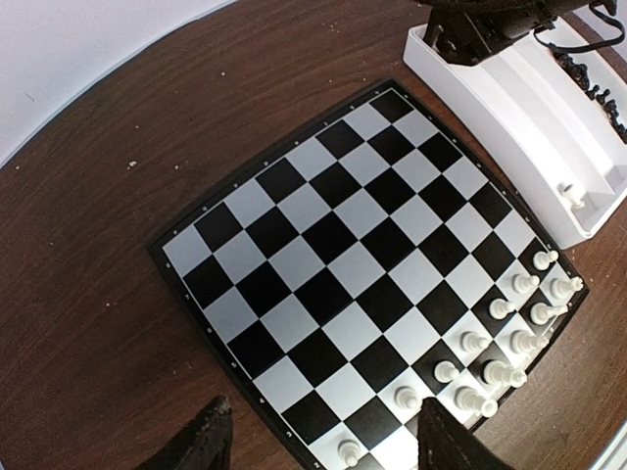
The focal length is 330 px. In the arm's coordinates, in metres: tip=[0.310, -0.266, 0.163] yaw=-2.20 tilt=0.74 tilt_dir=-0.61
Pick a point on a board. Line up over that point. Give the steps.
Board: at (334, 269)
Spot straight below the gripper: (328, 378)
Offset right in the picture: about 0.005 m
Offset up in the picture: about 0.079 m
Picture right, in the arm's axes = (cos(yaw), sin(yaw)) = (cos(-2.20), sin(-2.20)) = (-0.589, -0.808)
Picture up, in the arm's axes = (-sin(yaw), cos(yaw)) = (0.808, -0.589)
Move = offset right * picture right + offset up * picture up = 0.005 * (-0.589, -0.808) + 0.079 * (0.808, -0.589) = (0.061, -0.051) m
New position = tip + move = (0.310, -0.266) + (0.061, -0.051) = (0.371, -0.317) m
Length of the move = sqrt(0.061^2 + (-0.051)^2) = 0.080 m
Already lined up (within 0.02 m)? 0.080 >= 0.02, so no
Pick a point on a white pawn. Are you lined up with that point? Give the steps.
White pawn: at (468, 400)
Spot straight below the gripper: (328, 378)
Offset right in the picture: about 0.102 m
Offset up in the picture: about -0.022 m
Picture right, in the arm's axes = (cos(yaw), sin(yaw)) = (cos(-2.20), sin(-2.20)) = (-0.589, -0.808)
Picture up, in the arm's axes = (-sin(yaw), cos(yaw)) = (0.808, -0.589)
Move = offset right * picture right + offset up * picture up = 0.102 * (-0.589, -0.808) + (-0.022) * (0.808, -0.589) = (-0.078, -0.069) m
New position = tip + move = (0.310, -0.266) + (-0.078, -0.069) = (0.232, -0.335) m
Length of the move = sqrt((-0.078)^2 + (-0.069)^2) = 0.104 m
Lined up (within 0.02 m)? 0.104 >= 0.02, so no
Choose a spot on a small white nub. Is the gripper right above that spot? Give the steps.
Small white nub: at (502, 307)
Spot straight below the gripper: (328, 378)
Offset right in the picture: about 0.130 m
Offset up in the picture: about 0.045 m
Picture right, in the arm's axes = (cos(yaw), sin(yaw)) = (cos(-2.20), sin(-2.20)) = (-0.589, -0.808)
Picture up, in the arm's axes = (-sin(yaw), cos(yaw)) = (0.808, -0.589)
Move = offset right * picture right + offset up * picture up = 0.130 * (-0.589, -0.808) + 0.045 * (0.808, -0.589) = (-0.040, -0.132) m
New position = tip + move = (0.310, -0.266) + (-0.040, -0.132) = (0.270, -0.398) m
Length of the move = sqrt((-0.040)^2 + (-0.132)^2) = 0.138 m
Lined up (within 0.02 m)? 0.138 >= 0.02, so no
